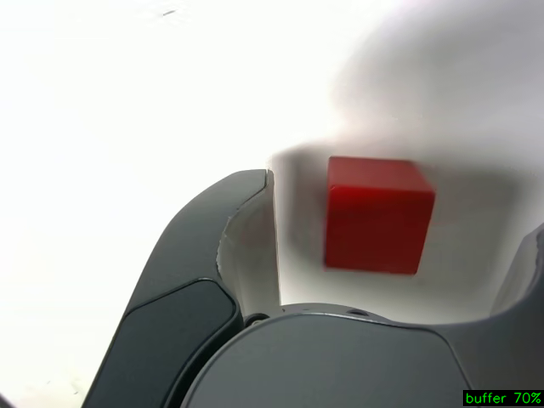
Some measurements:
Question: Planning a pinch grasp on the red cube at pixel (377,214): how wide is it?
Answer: 39 millimetres

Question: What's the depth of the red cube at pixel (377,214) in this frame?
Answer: 126 millimetres

